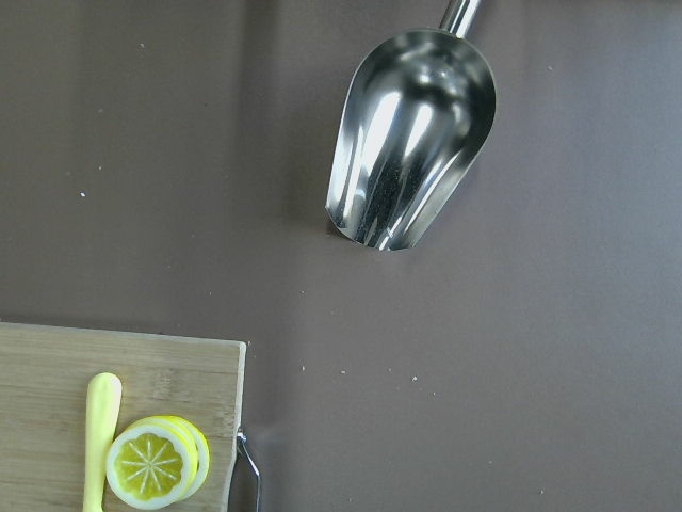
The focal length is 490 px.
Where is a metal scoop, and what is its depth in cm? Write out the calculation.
Pixel: (420, 100)
Edge pixels: (388, 249), (437, 30)
Apparent span = √((437 − 388)² + (249 − 30)²) = 224 px
True span ≈ 14.7 cm
Distance from the camera = focal length × true span ÷ apparent span = 490 × 14.7 ÷ 224 = 32.2 cm
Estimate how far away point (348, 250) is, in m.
0.360
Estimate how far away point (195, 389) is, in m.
0.343
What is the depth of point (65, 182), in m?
0.364
